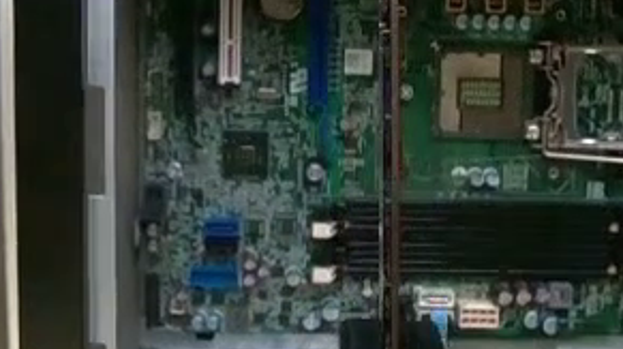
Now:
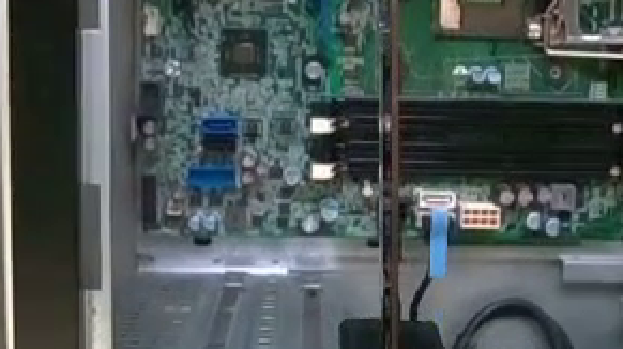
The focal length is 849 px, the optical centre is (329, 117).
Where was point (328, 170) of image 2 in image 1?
[329, 273]
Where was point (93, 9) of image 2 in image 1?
[98, 174]
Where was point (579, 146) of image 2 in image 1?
[576, 246]
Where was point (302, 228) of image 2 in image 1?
[304, 325]
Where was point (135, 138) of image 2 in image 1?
[139, 240]
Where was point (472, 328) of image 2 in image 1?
out of view
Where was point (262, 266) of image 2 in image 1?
out of view
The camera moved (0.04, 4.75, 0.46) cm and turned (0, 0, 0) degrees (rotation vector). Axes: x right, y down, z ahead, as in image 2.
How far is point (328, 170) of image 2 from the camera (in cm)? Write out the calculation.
In image 1: (329, 273)
Lens distortion: small
With the camera's turn undone = (329, 273) rotated by (0, 0, 0) degrees = (329, 273)
Shift in y = 273 − 170 = 103 px
Pixels from centre = 273 − 117 = 156 px
Depth = (focal length × move down − pixels from centre × move ahead) ÷ shift = (849 × 4.75 − 156 × 0.46) ÷ 103 = (4032.75 − 71.76) ÷ 103 = 3960.99 ÷ 103 = 38.5 cm
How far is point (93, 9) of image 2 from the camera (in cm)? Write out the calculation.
In image 1: (98, 174)
Lens distortion: small
With the camera's turn undone = (98, 174) rotated by (0, 0, 0) degrees = (98, 174)
Shift in y = 174 − 9 = 165 px
Pixels from centre = 174 − 117 = 57 px
Depth = (focal length × move down − pixels from centre × move ahead) ÷ shift = (849 × 4.75 − 57 × 0.46) ÷ 165 = (4032.75 − 26.22) ÷ 165 = 4006.53 ÷ 165 = 24.3 cm
